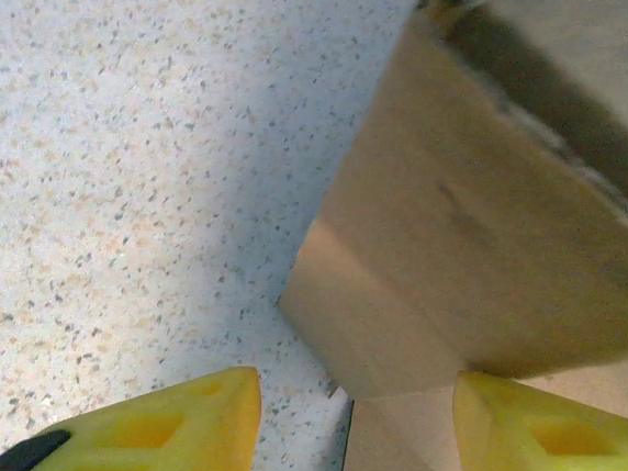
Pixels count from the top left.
### Relative to the gripper, is the paper box at (516, 237) on the left? True or false?
False

### Using the camera on my hand, how far up or down is the paper box at (516, 237) from where I point in millimetres?
up: 46

